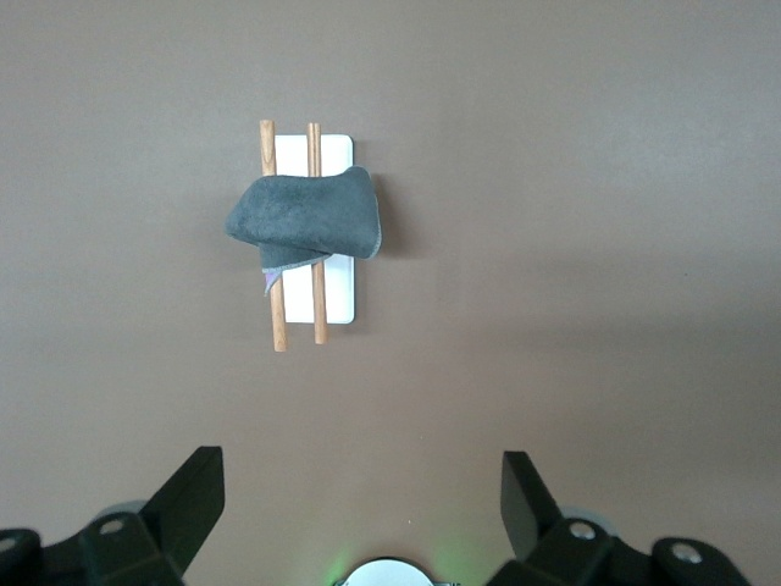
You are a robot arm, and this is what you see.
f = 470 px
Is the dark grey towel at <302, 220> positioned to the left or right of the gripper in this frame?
left
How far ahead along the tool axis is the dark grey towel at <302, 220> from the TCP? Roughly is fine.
32 centimeters
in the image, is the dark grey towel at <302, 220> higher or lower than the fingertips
higher
